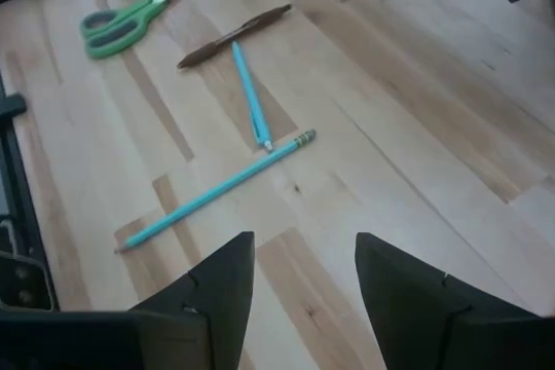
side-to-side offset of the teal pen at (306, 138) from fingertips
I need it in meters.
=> 0.017 m right
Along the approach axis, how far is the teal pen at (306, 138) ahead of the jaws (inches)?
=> 7.4 in
